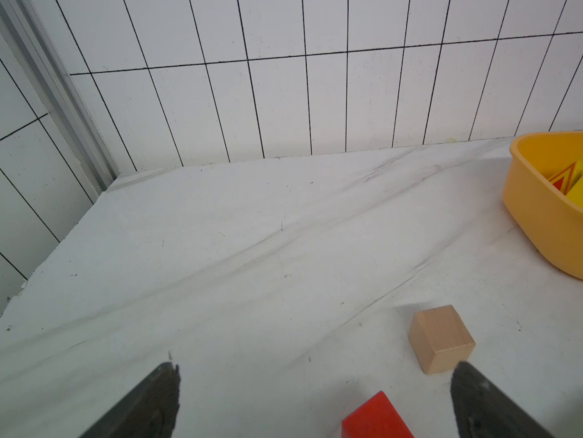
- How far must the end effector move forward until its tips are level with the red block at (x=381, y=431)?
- 1.9 cm ahead.
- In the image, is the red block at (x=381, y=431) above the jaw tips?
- No.
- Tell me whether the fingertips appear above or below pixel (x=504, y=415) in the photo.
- The fingertips appear above pixel (x=504, y=415) in the photo.
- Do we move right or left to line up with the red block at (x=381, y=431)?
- Easy: right.
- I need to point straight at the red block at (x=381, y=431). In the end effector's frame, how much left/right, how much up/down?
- Move 3.9 cm right and 7.0 cm down.
